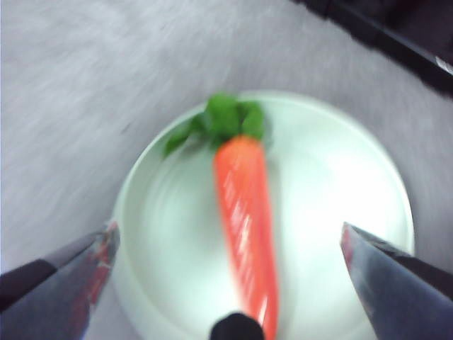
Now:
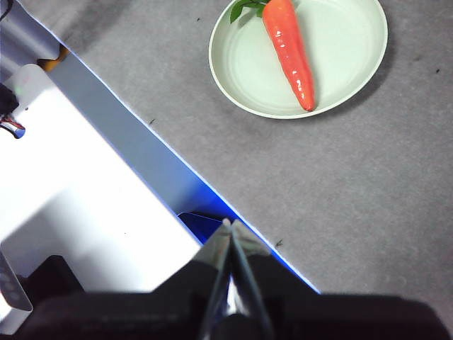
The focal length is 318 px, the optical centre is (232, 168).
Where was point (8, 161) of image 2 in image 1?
out of view
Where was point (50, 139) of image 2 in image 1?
out of view
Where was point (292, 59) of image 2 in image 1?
[248, 259]
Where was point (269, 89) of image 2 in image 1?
[208, 283]
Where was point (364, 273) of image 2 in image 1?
out of view
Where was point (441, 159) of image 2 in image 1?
out of view
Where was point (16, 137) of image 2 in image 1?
out of view
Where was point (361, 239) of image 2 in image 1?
out of view
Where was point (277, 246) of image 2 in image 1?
out of view
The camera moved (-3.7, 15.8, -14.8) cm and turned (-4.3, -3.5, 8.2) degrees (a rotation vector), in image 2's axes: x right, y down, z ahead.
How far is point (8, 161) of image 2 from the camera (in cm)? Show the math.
Match in image 1: out of view, so can't triangulate
Depth ≈ 44.5 cm
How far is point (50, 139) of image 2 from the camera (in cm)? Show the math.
Match in image 1: out of view, so can't triangulate
Depth ≈ 43.9 cm
